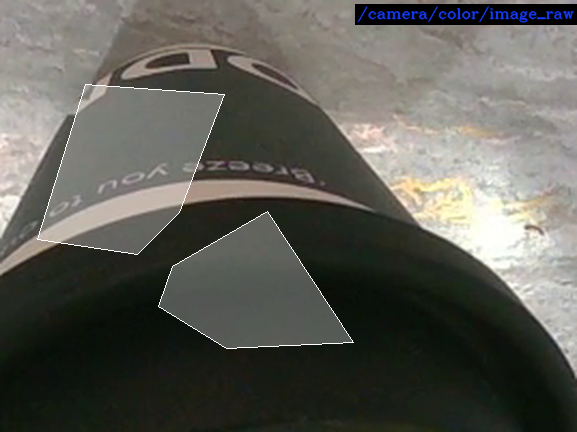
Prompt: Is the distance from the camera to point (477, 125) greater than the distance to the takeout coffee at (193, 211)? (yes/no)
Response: Yes

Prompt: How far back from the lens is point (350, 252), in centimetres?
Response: 8.2 centimetres

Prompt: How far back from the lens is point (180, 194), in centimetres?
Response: 8.9 centimetres

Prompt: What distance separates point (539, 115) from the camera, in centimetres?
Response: 20.5 centimetres

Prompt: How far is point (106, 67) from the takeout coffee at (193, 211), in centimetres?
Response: 10.8 centimetres

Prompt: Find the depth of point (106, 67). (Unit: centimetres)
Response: 18.3 centimetres

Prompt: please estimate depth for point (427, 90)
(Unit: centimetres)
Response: 19.8 centimetres

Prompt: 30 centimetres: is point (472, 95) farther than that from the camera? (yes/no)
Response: No

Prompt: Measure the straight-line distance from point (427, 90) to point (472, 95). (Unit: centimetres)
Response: 1.1 centimetres

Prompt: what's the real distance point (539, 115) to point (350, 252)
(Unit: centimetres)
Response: 13.7 centimetres

